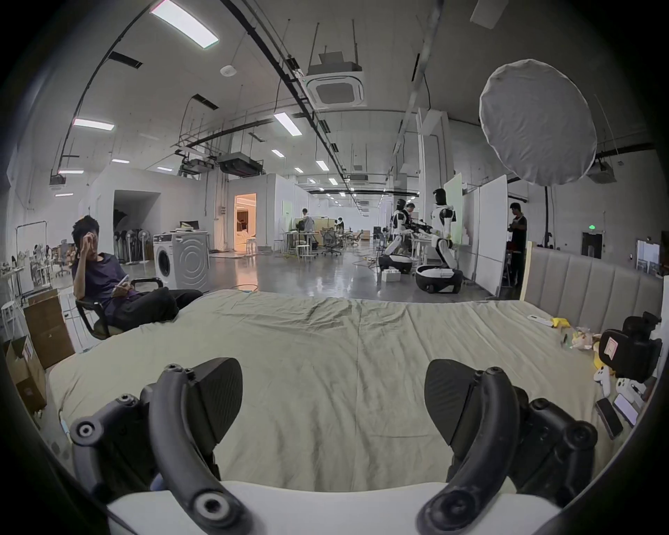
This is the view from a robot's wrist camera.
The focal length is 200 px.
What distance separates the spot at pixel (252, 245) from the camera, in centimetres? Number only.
629.1
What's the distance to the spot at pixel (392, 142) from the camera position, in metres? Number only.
6.113
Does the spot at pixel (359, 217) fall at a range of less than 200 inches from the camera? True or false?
false
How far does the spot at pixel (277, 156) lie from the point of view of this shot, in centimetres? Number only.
672.5
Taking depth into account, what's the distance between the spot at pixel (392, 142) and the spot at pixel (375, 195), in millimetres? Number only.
2151
